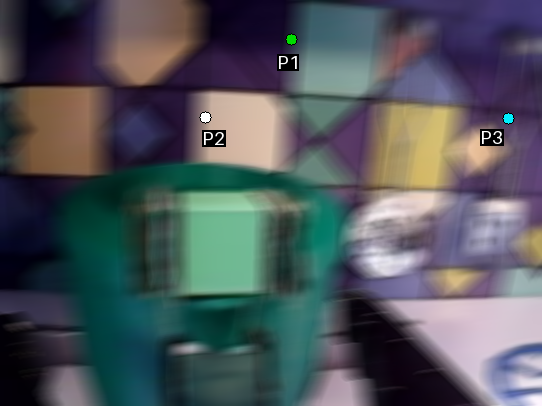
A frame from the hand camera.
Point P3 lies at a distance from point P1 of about 0.150 m.
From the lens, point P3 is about 0.349 m away.
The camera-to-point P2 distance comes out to 0.317 m.
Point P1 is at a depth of 0.311 m.
